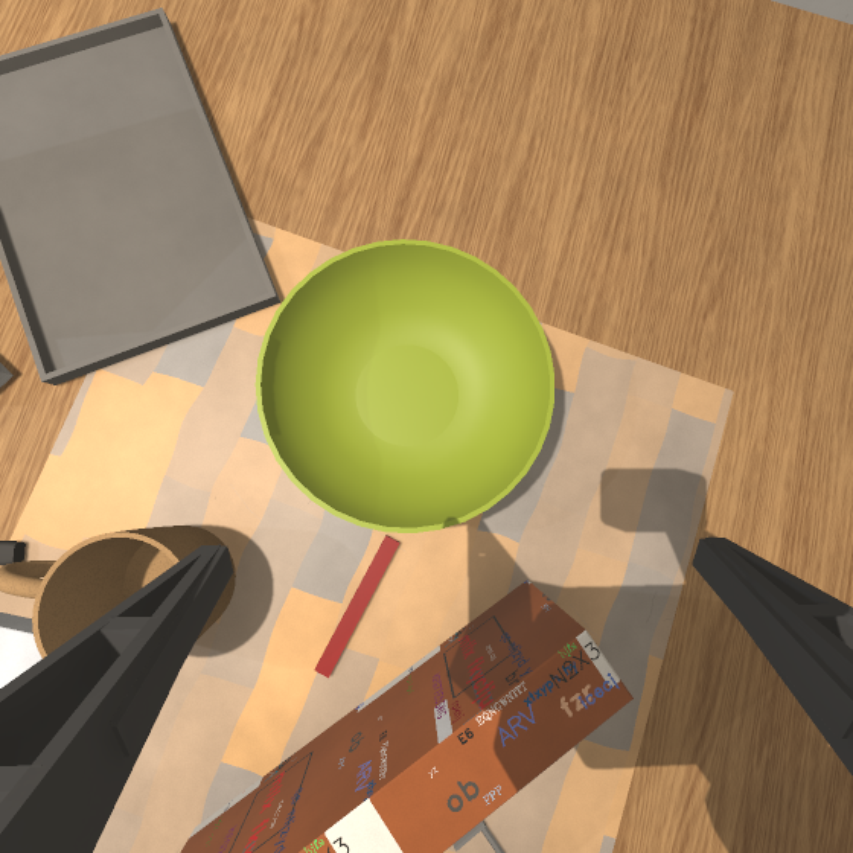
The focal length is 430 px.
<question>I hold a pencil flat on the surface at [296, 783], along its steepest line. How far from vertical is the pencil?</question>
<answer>0 deg.</answer>
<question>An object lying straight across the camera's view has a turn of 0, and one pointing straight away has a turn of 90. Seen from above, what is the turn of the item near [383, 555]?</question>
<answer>62 deg.</answer>
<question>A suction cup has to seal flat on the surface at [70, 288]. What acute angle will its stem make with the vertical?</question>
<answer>0 deg.</answer>
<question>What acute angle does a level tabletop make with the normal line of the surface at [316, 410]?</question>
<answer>52 deg.</answer>
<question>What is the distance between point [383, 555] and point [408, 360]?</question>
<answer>13 centimeters.</answer>
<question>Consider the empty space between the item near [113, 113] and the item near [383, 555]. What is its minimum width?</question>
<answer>18 centimeters.</answer>
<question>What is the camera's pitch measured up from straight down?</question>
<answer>7 deg.</answer>
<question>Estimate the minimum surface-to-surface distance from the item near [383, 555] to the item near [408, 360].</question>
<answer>3 centimeters.</answer>
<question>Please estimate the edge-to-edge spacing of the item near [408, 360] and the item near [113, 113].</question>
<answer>4 centimeters.</answer>
